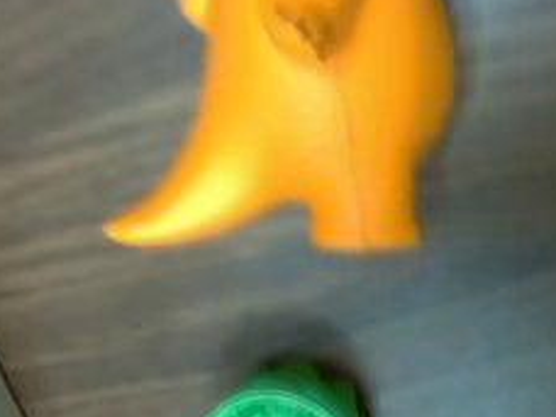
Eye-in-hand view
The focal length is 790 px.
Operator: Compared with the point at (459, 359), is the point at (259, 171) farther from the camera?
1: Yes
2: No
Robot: 2
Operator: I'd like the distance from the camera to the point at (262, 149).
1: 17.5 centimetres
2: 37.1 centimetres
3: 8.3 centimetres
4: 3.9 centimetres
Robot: 1
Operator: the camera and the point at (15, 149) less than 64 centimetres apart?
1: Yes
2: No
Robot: 1
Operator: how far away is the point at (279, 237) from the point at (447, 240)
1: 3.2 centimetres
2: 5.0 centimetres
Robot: 2
